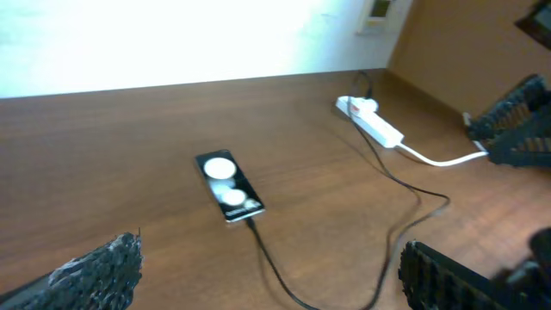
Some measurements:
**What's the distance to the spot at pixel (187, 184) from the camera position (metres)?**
Roughly 0.491 m.

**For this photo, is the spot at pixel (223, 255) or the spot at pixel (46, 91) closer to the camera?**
The spot at pixel (223, 255) is nearer the lens.

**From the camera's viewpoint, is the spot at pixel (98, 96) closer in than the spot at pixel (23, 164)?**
no

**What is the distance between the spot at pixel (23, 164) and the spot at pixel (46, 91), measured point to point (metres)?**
I get 0.249 m.

